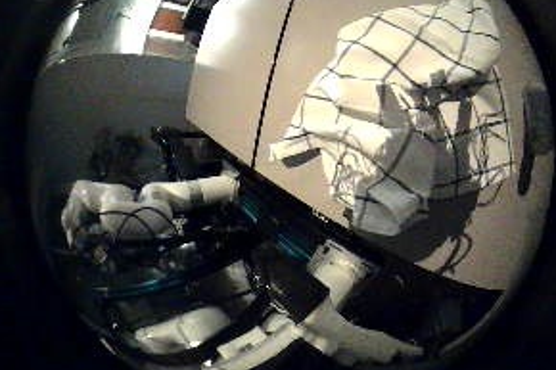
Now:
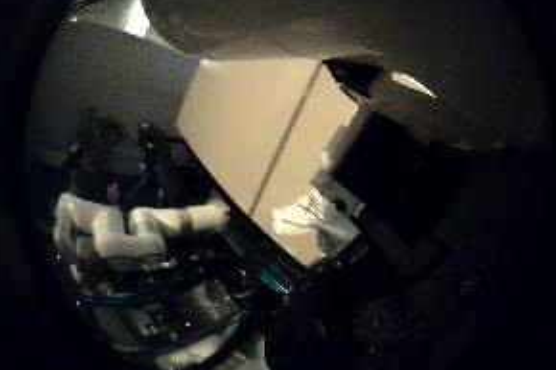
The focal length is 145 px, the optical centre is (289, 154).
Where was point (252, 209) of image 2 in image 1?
[253, 158]
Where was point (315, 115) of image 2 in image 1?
[295, 40]
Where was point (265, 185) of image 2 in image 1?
[261, 126]
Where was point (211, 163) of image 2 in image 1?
[216, 132]
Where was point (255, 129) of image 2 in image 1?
[246, 79]
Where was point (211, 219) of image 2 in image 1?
[224, 188]
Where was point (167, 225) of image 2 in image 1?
[177, 195]
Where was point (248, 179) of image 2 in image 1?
[246, 128]
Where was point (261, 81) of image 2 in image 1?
[245, 39]
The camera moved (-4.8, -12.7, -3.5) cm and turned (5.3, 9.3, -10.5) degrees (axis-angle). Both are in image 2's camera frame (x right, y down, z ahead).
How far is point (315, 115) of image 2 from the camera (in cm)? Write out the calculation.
Match in image 1: (295, 40)
Lens distortion: too large to triangulate
Depth ≈ 31.4 cm
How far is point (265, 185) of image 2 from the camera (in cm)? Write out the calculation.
Match in image 1: (261, 126)
Lens distortion: small
With the camera's turn undone = (261, 126) rotated by (-5.3, -9.3, 10.5) degrees = (241, 132)
Shift in y = 132 − 185 = -53 px
Pixels from centre = 132 − 154 = -22 px
Depth = (focal length × move down − pixels from centre × move ahead) ÷ shift = (145 × (-12.7) − (-22) × (-3.5)) ÷ (-53) = (-1841.5 − 77) ÷ (-53) = -1918.5 ÷ (-53) = 36.2 cm
